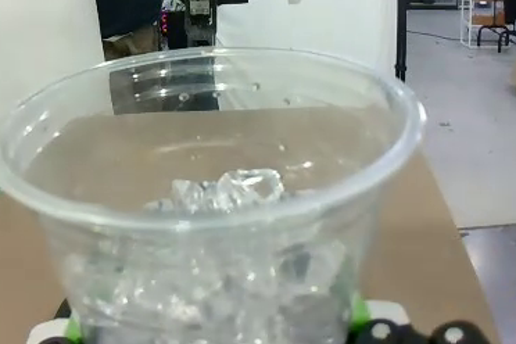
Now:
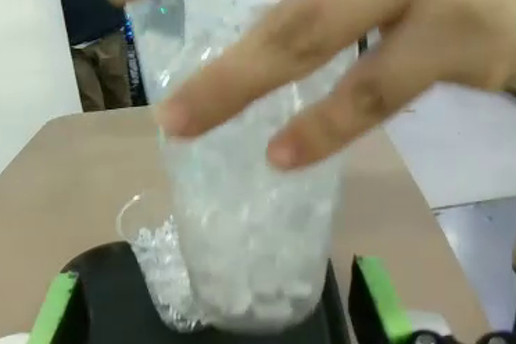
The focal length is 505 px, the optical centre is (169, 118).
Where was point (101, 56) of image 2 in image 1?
[133, 50]
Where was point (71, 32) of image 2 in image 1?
[103, 25]
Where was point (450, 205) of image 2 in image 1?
[477, 227]
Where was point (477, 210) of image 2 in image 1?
[505, 233]
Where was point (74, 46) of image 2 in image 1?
[105, 39]
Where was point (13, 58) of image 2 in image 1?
[42, 49]
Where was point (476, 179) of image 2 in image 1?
[506, 200]
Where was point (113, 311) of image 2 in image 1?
out of view
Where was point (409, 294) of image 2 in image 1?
out of view
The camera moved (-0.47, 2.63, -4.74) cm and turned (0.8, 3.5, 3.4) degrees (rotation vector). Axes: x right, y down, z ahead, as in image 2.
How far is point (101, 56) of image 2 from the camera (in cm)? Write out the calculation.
Same point in image 1: (133, 50)
Lens distortion: small
Corrected for the turn = (133, 50) rotated by (-0.8, -3.5, -3.4) degrees = (98, 60)
Disparity in y = 60 - 56 = 4 px, too small to triangulate
Depth ~ 223.1 cm
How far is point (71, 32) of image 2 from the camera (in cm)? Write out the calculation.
Same point in image 1: (103, 25)
Lens distortion: small
Corrected for the turn = (103, 25) rotated by (-0.8, -3.5, -3.4) degrees = (66, 36)
Disparity in x = 66 - 71 = -5 px, too small to triangulate
Depth ~ 208.2 cm
